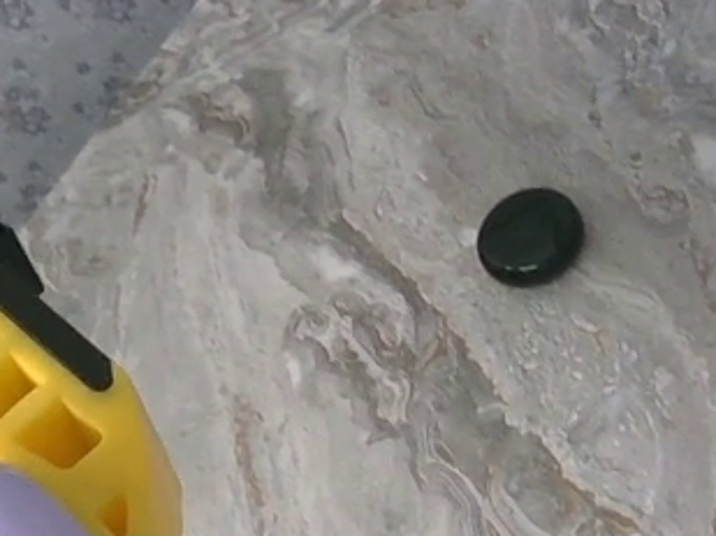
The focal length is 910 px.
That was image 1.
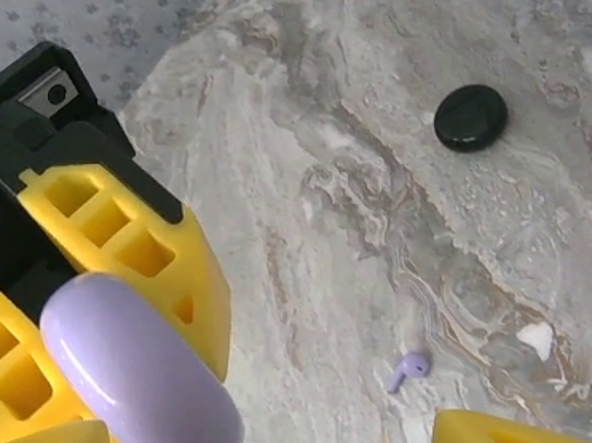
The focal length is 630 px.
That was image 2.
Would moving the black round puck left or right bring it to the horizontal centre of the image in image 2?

left

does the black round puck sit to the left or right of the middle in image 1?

right

